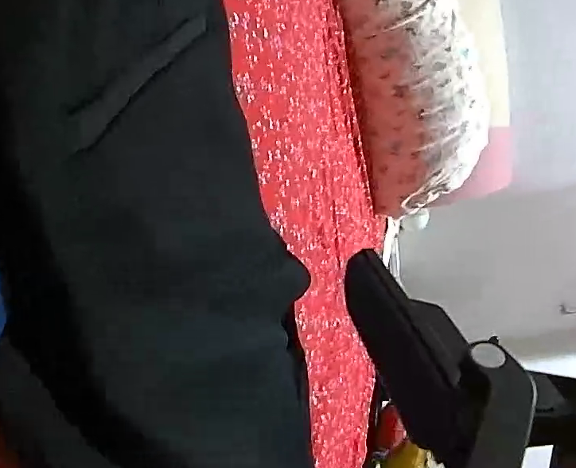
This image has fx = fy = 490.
Prompt: Ranking the spot at (474, 89) and the spot at (55, 64) by distance from the camera, which comes out farther?
Response: the spot at (474, 89)

Prompt: Which is at a greater distance from the camera, the spot at (488, 266) or the spot at (7, 174)?
Response: the spot at (488, 266)

Prompt: What's the z-distance of the spot at (549, 62) from the camera?
Response: 1.795m

Prompt: In terms of distance to the camera, which is greater: the spot at (293, 30) or the spot at (117, 45)?
Response: the spot at (293, 30)

